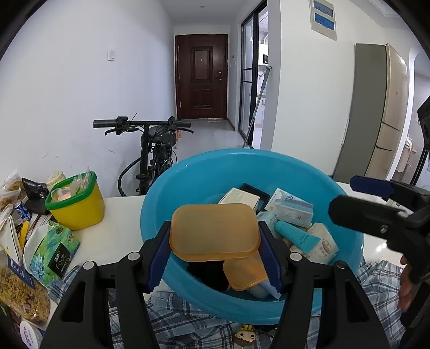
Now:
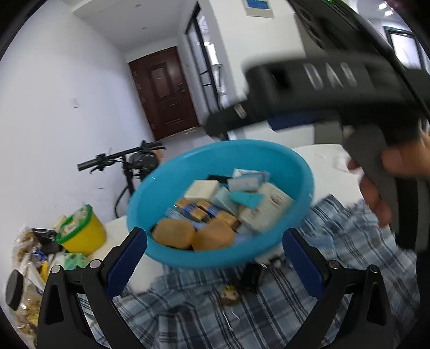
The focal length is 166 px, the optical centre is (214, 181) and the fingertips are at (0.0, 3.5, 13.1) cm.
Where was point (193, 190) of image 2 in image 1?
[230, 199]
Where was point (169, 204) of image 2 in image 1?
[193, 202]
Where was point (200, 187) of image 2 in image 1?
[239, 198]
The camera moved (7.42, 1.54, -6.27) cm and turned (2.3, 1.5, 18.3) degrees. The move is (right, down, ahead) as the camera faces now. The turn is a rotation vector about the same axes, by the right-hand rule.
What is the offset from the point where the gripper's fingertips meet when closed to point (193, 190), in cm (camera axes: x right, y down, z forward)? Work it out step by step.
Same point in image 1: (230, 199)
Lens distortion: small
With the camera's turn undone = (230, 199) rotated by (-2.3, -1.5, -18.3) degrees = (232, 200)
Shift in x = 232 − 193 = 39 px
Pixels from centre = 232 − 214 = 18 px
Depth = (focal length × move right − pixels from centre × move ahead) / shift = (166 × 7.42 − 18 × (-6.27)) / 39 = (1231.72 − (-112.86)) / 39 = 1344.58 / 39 = 34.5 cm
Right of the camera = (x − centre x) × depth / focal length = (193 − 214) × 34.5 / 166 = -4.4 cm
Down from the camera = (y − centre y) × depth / focal length = (190 − 181) × 34.5 / 166 = 1.9 cm
From the fingertips = (right, down, depth) − fingertips = (-4.4, 1.9, 34.5) − (0.0, 3.5, 13.1) = (-4.4, -1.6, 21.4) cm
Is that point where the fingertips would close? no
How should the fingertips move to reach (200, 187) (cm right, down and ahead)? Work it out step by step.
Same point in image 1: (239, 198)
Lens distortion: small
With the camera's turn undone = (239, 198) rotated by (-2.3, -1.5, -18.3) degrees = (240, 197)
Shift in x = 240 − 200 = 40 px
Pixels from centre = 240 − 214 = 26 px
Depth = (focal length × move right − pixels from centre × move ahead) / shift = (166 × 7.42 − 26 × (-6.27)) / 40 = (1231.72 − (-163.02)) / 40 = 1394.74 / 40 = 34.9 cm
Right of the camera = (x − centre x) × depth / focal length = (200 − 214) × 34.9 / 166 = -2.9 cm
Down from the camera = (y − centre y) × depth / focal length = (187 − 181) × 34.9 / 166 = 1.3 cm
From the fingertips = (right, down, depth) − fingertips = (-2.9, 1.3, 34.9) − (0.0, 3.5, 13.1) = (-2.9, -2.2, 21.8) cm
Is that point where the fingertips would close? no
